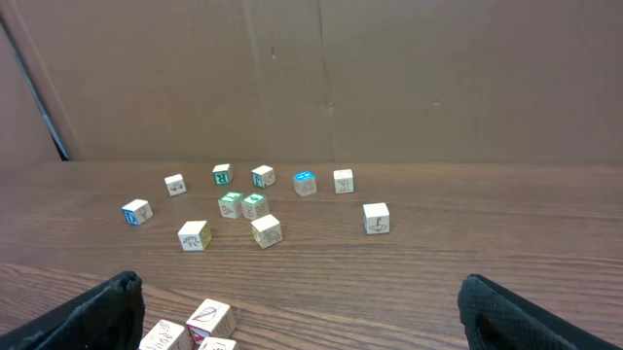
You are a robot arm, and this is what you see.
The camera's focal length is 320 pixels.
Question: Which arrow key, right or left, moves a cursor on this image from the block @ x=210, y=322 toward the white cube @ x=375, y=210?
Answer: Right.

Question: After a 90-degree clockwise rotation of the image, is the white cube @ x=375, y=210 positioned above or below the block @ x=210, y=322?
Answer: Below.

